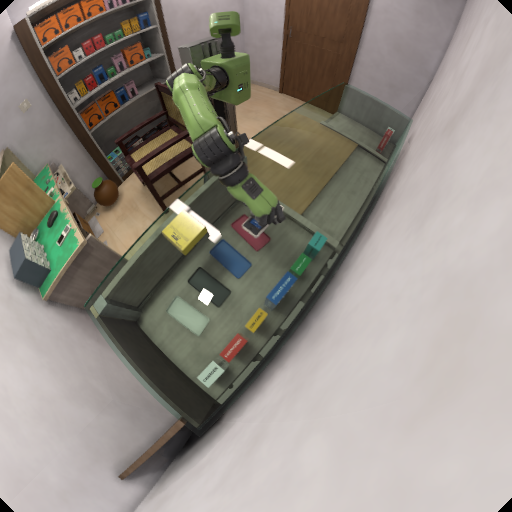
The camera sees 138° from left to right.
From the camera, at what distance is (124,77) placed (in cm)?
129.9

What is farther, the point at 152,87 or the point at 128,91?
the point at 152,87

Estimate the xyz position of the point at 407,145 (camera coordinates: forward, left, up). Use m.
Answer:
(0.894, -0.879, 0.641)

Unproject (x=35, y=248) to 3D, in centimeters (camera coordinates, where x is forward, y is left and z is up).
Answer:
(68.4, 116.2, 4.0)

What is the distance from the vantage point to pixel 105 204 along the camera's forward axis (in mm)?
1680

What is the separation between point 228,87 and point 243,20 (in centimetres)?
264.3

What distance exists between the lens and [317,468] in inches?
3.94

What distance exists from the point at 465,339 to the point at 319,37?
2.95 meters

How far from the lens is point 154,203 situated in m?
1.78

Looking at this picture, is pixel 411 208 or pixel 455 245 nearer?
pixel 455 245

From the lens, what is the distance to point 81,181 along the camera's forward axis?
148.5cm

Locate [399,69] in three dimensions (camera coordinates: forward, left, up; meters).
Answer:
(1.226, -1.499, 1.948)

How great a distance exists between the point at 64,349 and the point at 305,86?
346.0 cm

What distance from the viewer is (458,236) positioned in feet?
0.46

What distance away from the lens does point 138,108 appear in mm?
1719

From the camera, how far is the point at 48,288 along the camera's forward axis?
0.69 meters

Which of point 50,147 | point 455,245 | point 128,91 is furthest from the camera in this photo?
point 128,91

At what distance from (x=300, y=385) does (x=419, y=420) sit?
24.6 cm

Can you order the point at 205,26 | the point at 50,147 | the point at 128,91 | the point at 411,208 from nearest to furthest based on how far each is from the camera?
the point at 411,208
the point at 50,147
the point at 128,91
the point at 205,26

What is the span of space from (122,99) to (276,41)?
207.7 cm

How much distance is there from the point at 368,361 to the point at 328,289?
55.2cm

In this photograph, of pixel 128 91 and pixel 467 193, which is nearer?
pixel 467 193

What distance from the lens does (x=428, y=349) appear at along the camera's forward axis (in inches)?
4.16
